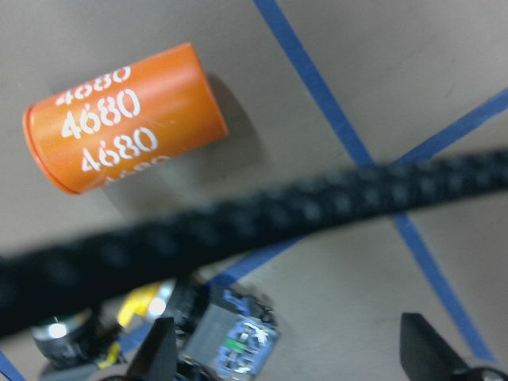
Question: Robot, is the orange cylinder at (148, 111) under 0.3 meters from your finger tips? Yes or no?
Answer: Yes.

